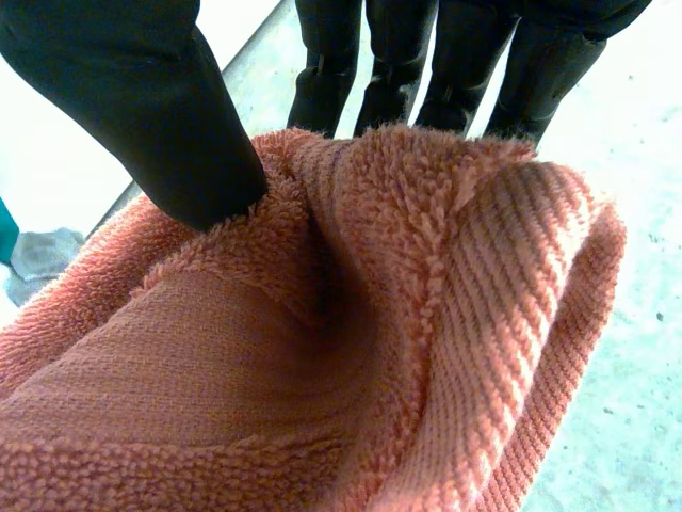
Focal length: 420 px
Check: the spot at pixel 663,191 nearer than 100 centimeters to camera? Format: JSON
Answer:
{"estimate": true}
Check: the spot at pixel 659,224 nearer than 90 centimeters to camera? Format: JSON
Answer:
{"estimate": true}
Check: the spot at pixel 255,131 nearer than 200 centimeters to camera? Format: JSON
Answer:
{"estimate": true}
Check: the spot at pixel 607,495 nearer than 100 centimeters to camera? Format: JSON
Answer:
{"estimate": true}
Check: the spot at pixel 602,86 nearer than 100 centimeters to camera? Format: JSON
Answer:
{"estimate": true}
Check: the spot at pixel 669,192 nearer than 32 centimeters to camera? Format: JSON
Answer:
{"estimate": false}
